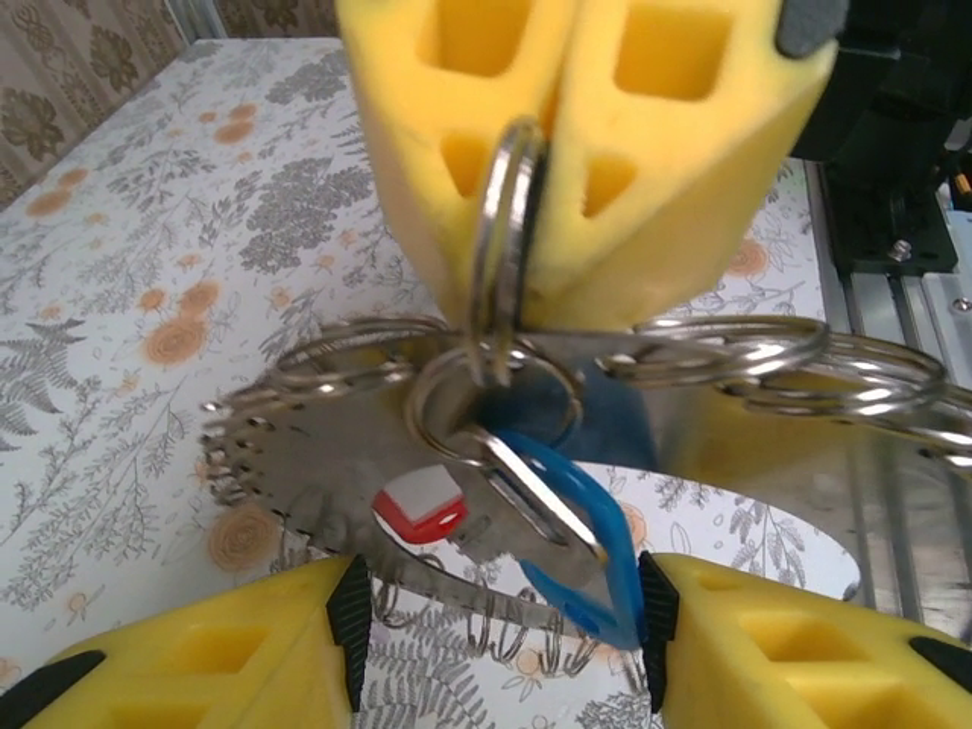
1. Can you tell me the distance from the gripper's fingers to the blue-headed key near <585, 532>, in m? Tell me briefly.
roughly 0.021 metres
